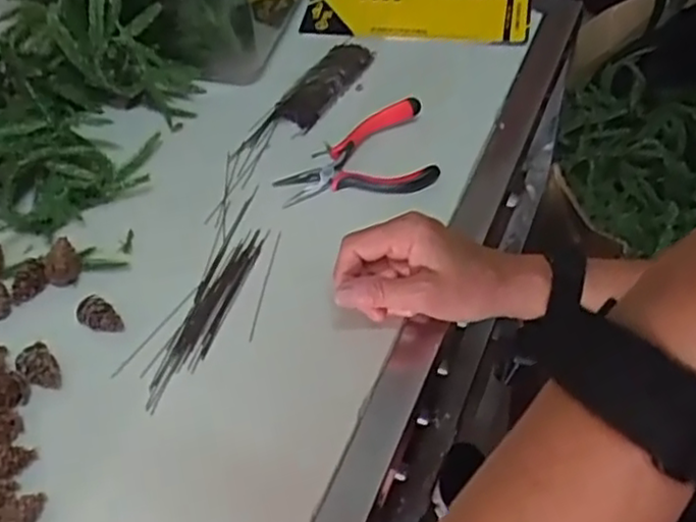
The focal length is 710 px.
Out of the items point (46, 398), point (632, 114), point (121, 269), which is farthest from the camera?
point (632, 114)

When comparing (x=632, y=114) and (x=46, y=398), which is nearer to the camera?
(x=46, y=398)

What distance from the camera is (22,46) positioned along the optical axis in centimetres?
62.9

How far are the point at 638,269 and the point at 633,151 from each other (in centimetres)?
61.1

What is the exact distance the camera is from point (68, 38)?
592mm

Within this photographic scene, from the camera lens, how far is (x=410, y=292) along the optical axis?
0.45 m

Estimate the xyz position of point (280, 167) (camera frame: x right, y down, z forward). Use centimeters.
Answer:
(-5.6, -7.8, 59.7)

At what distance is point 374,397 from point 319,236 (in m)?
0.14

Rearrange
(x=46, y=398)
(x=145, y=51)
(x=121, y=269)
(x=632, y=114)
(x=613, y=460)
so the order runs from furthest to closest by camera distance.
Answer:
(x=632, y=114)
(x=145, y=51)
(x=121, y=269)
(x=46, y=398)
(x=613, y=460)

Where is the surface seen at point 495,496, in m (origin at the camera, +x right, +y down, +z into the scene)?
(0.041, 0.065, 0.198)

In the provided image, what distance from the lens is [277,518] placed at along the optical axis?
43.2cm

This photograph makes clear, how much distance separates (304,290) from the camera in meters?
0.53

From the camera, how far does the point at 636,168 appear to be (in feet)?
3.34

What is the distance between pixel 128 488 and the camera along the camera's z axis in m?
0.45

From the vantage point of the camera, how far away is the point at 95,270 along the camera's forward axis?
0.55m

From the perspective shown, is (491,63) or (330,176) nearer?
(330,176)

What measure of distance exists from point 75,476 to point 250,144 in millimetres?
306

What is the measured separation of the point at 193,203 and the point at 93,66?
162 mm

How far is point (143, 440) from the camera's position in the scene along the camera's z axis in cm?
46.8

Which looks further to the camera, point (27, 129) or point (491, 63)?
point (491, 63)

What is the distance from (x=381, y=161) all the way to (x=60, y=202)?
0.26 metres

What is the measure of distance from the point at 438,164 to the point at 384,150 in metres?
0.05

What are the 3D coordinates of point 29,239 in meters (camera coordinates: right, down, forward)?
(-0.256, -0.018, 0.573)
